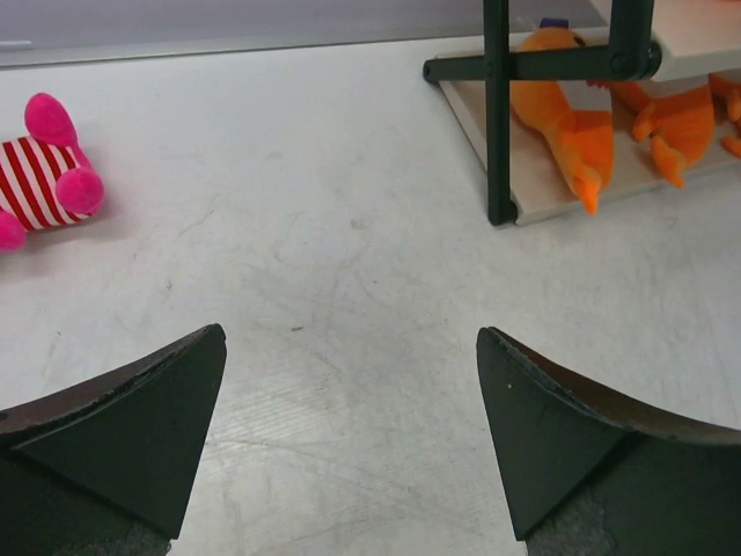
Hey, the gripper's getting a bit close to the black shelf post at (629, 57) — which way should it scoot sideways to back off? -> Left.
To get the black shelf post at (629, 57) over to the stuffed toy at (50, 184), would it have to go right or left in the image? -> Left.
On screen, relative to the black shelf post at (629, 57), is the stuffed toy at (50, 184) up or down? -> Down.
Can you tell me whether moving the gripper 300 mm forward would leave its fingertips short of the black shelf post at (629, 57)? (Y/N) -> N.
